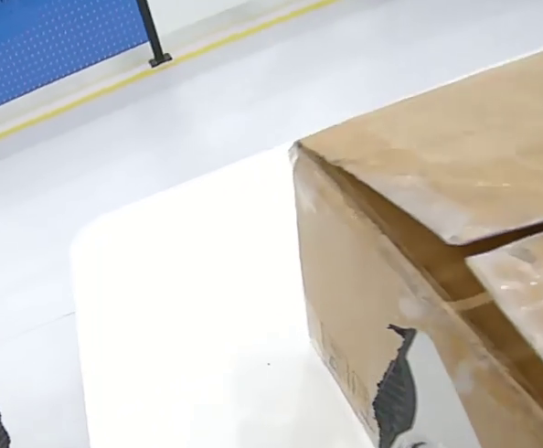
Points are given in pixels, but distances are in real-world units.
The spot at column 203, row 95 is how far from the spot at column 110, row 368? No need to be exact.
2086 mm.
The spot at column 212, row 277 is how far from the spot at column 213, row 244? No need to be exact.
45 mm.
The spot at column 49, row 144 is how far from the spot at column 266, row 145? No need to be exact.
1173 mm.
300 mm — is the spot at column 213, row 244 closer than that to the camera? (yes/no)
No.
